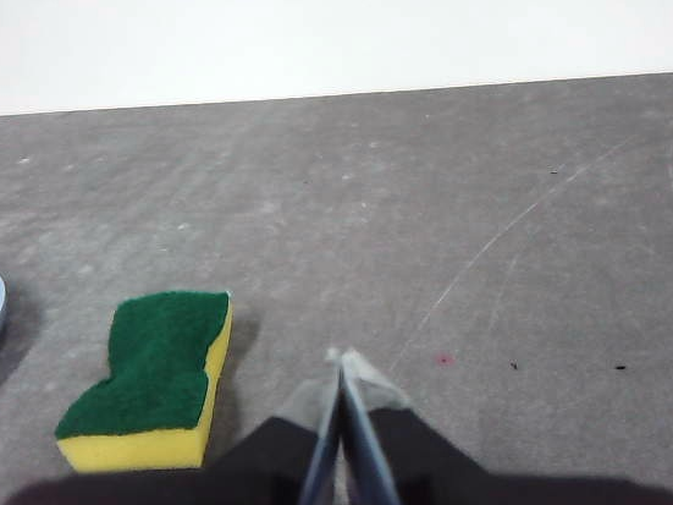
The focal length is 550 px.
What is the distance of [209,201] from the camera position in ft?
1.69

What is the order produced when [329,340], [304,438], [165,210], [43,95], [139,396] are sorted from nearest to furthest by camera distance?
[304,438] < [139,396] < [329,340] < [165,210] < [43,95]

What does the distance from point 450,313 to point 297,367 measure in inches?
3.92

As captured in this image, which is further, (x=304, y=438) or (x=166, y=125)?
(x=166, y=125)

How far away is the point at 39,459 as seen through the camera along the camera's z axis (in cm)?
27.9

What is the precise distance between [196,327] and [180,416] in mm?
63

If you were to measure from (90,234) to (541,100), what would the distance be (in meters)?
0.51

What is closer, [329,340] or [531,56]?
[329,340]

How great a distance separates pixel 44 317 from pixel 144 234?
0.11m

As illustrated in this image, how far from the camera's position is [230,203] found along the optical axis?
0.51 metres

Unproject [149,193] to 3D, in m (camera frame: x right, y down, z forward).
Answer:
(-0.183, -0.058, 0.545)

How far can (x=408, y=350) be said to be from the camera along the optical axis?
0.31m

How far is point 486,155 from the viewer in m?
0.53

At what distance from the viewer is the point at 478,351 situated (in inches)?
12.08

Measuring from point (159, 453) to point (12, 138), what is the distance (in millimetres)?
659

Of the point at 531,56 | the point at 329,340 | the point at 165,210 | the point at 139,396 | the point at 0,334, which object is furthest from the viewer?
the point at 531,56

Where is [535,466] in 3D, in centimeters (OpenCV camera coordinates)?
(8.8, 9.5, 24.3)

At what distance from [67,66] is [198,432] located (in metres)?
0.73

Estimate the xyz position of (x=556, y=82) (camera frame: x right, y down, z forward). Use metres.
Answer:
(0.279, -0.216, 0.704)

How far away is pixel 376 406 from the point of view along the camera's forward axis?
0.329 feet

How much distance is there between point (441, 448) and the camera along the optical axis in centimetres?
8.6

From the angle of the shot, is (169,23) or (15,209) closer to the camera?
(15,209)

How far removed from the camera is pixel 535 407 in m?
0.27
